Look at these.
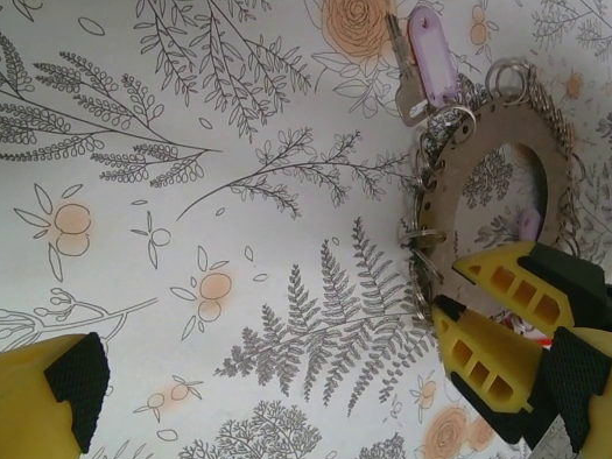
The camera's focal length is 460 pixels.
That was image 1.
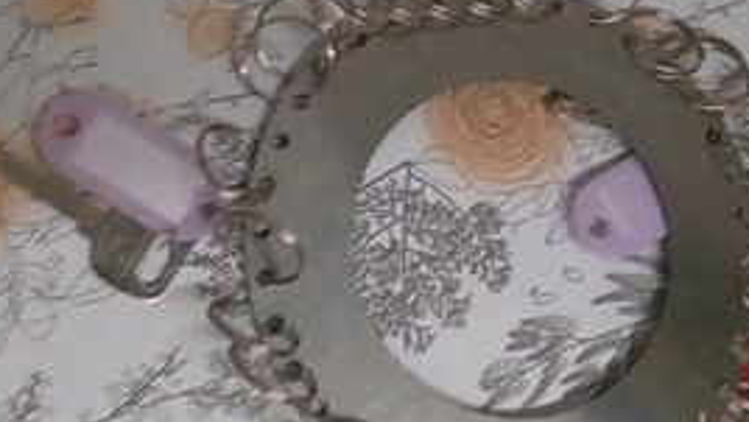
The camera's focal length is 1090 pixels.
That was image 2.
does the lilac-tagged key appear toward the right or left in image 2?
right
